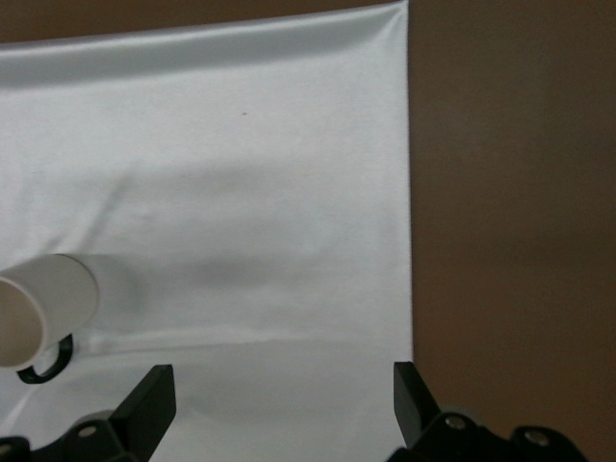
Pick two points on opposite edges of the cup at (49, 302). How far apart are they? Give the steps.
Actual size ~ 12.9 cm
Edges: (49, 255), (49, 379)
Size in pixels = 379 - 255 = 124 px
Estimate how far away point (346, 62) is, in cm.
35.1
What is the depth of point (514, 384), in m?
0.411
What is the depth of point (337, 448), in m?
0.440
